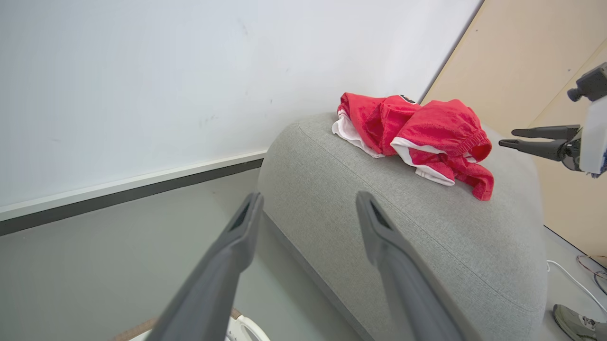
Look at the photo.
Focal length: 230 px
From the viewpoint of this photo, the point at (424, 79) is 1375 millimeters away.
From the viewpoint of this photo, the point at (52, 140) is 391 millimeters away.
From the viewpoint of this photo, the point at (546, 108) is 1078 millimeters away.
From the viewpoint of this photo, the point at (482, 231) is 346 millimeters away.
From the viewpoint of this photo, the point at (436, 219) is 351 millimeters away.
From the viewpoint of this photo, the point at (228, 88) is 567 millimeters away.
